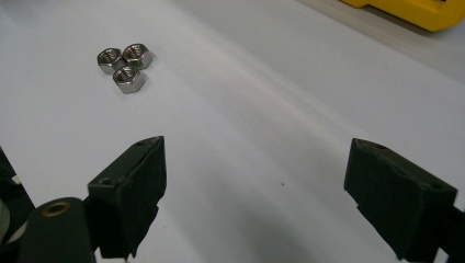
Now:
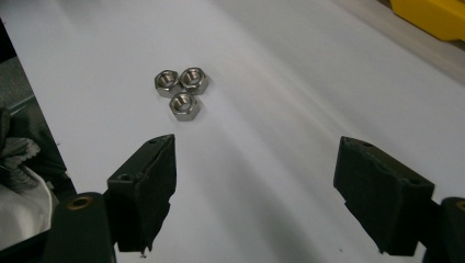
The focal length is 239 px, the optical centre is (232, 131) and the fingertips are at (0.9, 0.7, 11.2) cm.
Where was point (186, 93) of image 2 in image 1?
[129, 67]
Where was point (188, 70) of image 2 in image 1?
[130, 47]
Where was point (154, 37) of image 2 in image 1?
[97, 23]
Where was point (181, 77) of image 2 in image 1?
[124, 53]
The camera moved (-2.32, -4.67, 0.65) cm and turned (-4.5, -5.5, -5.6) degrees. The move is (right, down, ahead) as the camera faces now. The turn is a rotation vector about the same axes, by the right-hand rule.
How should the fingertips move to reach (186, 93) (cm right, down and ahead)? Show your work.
Match in image 1: (129, 67)
Lens distortion: small
With the camera's turn undone = (129, 67) rotated by (4.5, 5.5, 5.6) degrees = (160, 40)
Parallax in y = 40 − 93 = -53 px
Pixels from centre = 40 − 131 = -91 px
Depth = (focal length × move down − pixels from centre × move ahead) / parallax = (239 × (-4.67) − (-91) × 0.65) / (-53) = (-1116.13 − (-59.15)) / (-53) = -1056.98 / (-53) = 19.9 cm
Right of the camera = (x − centre x) × depth / focal length = (186 − 232) × 19.9 / 239 = -3.8 cm
Down from the camera = (y − centre y) × depth / focal length = (93 − 131) × 19.9 / 239 = -3.2 cm
Offset = (right, down, depth) − fingertips = (-3.8, -3.2, 19.9) − (0.9, 0.7, 11.2) = (-4.7, -3.9, 8.7) cm
Would closing now pinch that exact spot? no
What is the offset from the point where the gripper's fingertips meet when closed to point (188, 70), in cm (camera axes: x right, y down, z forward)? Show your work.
Match in image 1: (130, 47)
Lens distortion: small
With the camera's turn undone = (130, 47) rotated by (4.5, 5.5, 5.6) degrees = (163, 20)
Parallax in y = 20 − 70 = -50 px
Pixels from centre = 20 − 131 = -111 px
Depth = (focal length × move down − pixels from centre × move ahead) / parallax = (239 × (-4.67) − (-111) × 0.65) / (-50) = (-1116.13 − (-72.15)) / (-50) = -1043.98 / (-50) = 20.9 cm
Right of the camera = (x − centre x) × depth / focal length = (188 − 232) × 20.9 / 239 = -3.8 cm
Down from the camera = (y − centre y) × depth / focal length = (70 − 131) × 20.9 / 239 = -5.3 cm
Offset = (right, down, depth) − fingertips = (-3.8, -5.3, 20.9) − (0.9, 0.7, 11.2) = (-4.7, -6.0, 9.7) cm
Would closing now pinch that exact spot? no
